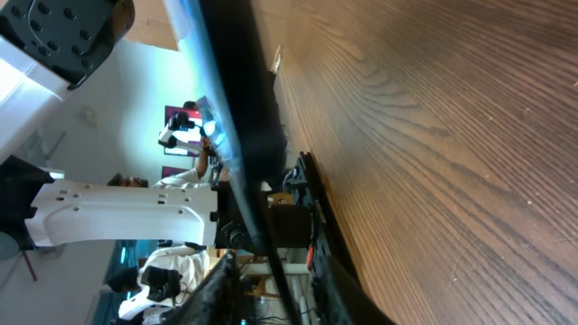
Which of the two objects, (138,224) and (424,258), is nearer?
(424,258)

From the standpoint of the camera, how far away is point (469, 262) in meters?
0.216

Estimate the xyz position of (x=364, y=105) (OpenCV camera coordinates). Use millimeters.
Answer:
(100, -72, 379)

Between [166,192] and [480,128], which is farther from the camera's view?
[166,192]

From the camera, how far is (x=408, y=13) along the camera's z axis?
1.019ft

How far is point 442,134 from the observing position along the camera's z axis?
0.252 metres

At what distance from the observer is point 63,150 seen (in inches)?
147.00

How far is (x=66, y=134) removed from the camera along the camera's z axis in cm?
368.7

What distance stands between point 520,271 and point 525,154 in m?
0.074

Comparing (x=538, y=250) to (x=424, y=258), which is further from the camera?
(x=424, y=258)

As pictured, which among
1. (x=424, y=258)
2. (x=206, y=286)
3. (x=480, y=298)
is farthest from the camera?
(x=424, y=258)

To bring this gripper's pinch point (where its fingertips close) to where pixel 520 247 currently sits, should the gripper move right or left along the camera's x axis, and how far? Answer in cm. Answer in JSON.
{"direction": "right", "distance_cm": 14.8}

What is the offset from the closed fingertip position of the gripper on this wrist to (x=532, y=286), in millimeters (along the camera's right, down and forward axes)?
(149, 41, 81)

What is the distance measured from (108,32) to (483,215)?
29.1 centimetres

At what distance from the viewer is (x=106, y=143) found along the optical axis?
3804 mm

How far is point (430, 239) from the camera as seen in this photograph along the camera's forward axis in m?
0.254

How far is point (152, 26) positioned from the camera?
751 millimetres

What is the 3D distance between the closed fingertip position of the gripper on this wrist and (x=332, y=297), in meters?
0.023

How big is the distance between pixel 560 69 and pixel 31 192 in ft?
1.532

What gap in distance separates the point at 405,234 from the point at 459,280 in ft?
0.215

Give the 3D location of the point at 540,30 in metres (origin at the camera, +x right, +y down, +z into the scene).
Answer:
(0.161, -0.083, 0.185)

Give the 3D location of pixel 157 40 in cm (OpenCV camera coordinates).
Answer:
(-34.2, -32.1, 77.2)

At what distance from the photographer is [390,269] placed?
300 millimetres

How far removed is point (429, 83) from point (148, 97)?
3.970 metres

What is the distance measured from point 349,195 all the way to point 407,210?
11.3cm

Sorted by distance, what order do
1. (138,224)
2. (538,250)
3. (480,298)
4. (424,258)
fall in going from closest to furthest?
1. (538,250)
2. (480,298)
3. (424,258)
4. (138,224)

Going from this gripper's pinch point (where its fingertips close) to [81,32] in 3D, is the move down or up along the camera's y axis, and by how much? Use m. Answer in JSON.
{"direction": "up", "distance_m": 0.119}
